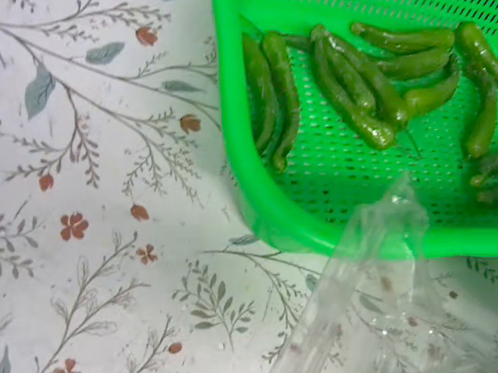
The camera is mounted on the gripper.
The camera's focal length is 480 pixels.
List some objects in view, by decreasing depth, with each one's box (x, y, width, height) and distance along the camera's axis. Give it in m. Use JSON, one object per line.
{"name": "green chili pepper", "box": [351, 22, 104, 32], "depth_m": 0.412}
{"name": "green chili pepper", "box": [375, 47, 76, 34], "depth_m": 0.406}
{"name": "green chili pepper", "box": [403, 61, 58, 59], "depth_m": 0.385}
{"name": "green chili pepper", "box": [327, 33, 82, 96], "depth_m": 0.368}
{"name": "green chili pepper", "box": [311, 25, 65, 90], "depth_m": 0.368}
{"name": "green chili pepper", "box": [313, 39, 83, 111], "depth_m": 0.359}
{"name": "green chili pepper", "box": [262, 32, 38, 141], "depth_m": 0.352}
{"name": "green chili pepper", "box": [241, 34, 38, 124], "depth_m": 0.341}

